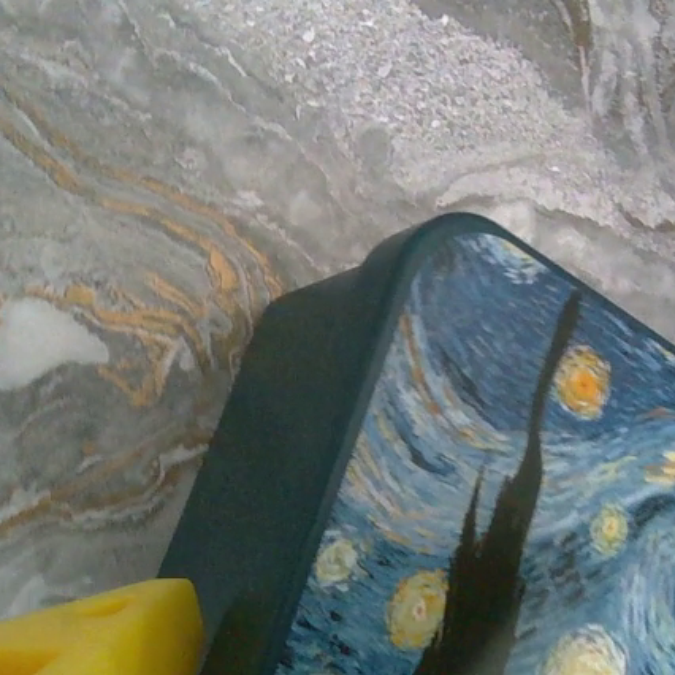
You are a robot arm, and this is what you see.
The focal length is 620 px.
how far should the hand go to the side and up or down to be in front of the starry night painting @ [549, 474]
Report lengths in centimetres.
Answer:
1.8 centimetres right and 1.2 centimetres up
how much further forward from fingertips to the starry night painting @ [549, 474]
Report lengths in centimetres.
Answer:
approx. 1.9 centimetres
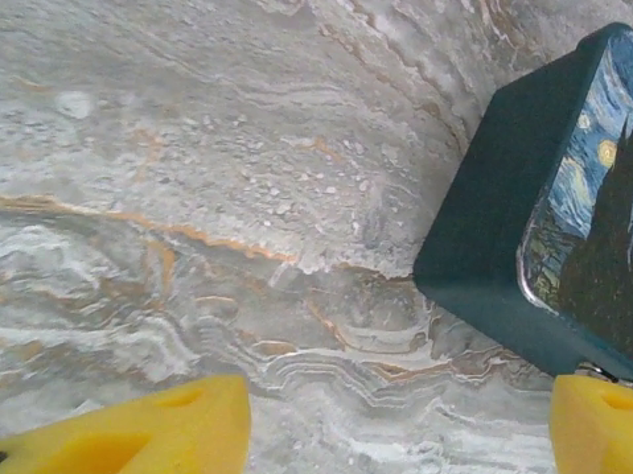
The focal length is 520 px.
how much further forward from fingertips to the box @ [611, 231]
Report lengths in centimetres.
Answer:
approx. 10.3 centimetres
